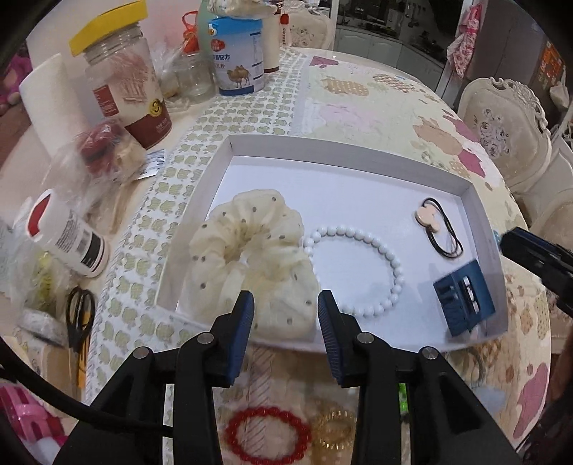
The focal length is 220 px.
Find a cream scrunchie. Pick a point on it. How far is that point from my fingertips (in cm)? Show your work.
Where the fingertips would meet: pixel (286, 297), depth: about 13.1 cm
Cream scrunchie: pixel (245, 247), depth: about 17.2 cm
Forward = object depth - fingertip depth = 17.2 - 13.1 = 4.1 cm
Right of the fingertips: about -3.2 cm
Down from the fingertips: about -2.9 cm
Straight-line distance = sqrt(forward^2 + right^2 + down^2) = sqrt(4.1^2 + (-3.2)^2 + (-2.9)^2) = 6.0 cm
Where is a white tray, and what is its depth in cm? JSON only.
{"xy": [372, 191], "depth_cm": 23.8}
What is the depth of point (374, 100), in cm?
36.9
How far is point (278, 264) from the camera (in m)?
0.16
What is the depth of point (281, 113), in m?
0.32
